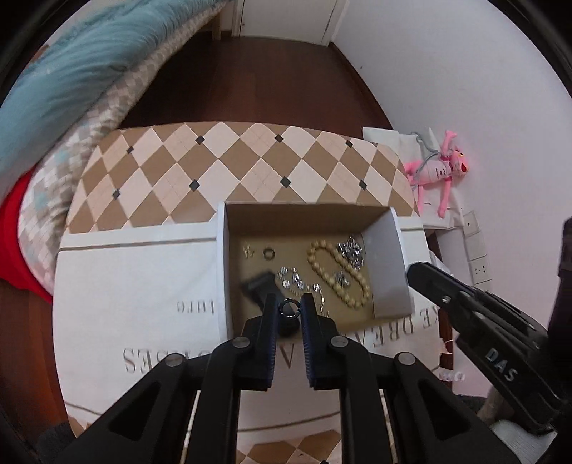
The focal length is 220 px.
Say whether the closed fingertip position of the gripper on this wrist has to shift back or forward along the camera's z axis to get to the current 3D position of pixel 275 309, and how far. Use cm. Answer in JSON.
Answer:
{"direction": "back", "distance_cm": 2.3}

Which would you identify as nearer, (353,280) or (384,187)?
(353,280)

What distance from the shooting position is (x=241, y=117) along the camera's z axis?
910mm

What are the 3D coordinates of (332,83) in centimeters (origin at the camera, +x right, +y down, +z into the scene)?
(31.1, -109.7, 119.7)

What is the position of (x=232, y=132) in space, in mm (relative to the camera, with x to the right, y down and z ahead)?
(-85, -170, 301)

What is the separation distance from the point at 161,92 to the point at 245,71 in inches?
21.27

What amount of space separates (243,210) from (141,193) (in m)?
0.165

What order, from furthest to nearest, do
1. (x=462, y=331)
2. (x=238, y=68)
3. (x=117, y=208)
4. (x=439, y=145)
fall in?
1. (x=238, y=68)
2. (x=439, y=145)
3. (x=117, y=208)
4. (x=462, y=331)

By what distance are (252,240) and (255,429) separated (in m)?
0.225

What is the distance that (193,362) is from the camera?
0.237ft

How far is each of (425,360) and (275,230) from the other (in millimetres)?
287

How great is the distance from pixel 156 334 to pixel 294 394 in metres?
0.166

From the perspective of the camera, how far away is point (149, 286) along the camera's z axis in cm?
20.9

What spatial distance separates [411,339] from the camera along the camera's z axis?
9.76 inches

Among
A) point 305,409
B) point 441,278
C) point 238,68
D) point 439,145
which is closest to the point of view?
point 441,278

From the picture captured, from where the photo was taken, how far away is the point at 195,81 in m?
0.963

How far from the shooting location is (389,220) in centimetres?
22.3

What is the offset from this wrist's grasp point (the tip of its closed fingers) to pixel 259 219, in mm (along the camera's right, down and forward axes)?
(-28, -58, 88)

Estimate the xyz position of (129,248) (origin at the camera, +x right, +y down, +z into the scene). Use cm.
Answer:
(-19.2, 0.8, 21.6)

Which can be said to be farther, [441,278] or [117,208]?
[117,208]

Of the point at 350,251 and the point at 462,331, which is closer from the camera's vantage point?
the point at 462,331

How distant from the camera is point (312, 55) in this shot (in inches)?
52.91

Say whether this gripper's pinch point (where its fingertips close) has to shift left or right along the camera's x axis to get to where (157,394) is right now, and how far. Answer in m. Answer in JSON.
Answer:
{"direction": "left", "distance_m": 0.044}

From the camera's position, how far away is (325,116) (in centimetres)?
103.2

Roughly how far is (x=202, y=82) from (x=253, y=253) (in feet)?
4.192

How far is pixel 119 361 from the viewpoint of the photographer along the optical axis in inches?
6.68

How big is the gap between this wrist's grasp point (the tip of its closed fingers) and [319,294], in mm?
122
